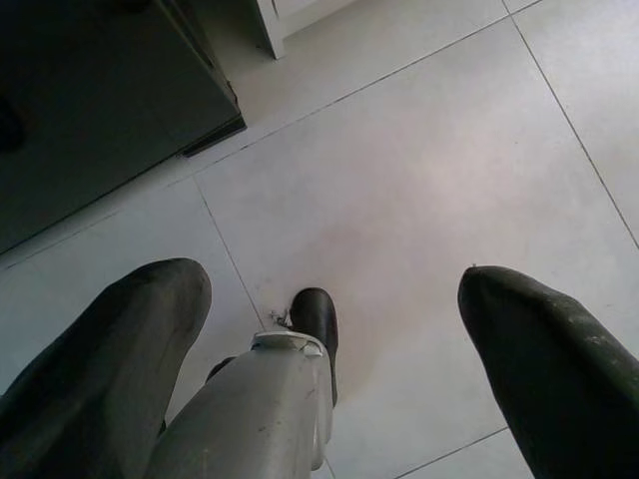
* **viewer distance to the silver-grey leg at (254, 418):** 17.7 cm
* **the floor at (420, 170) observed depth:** 63.2 cm
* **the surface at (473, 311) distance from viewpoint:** 9.4 cm
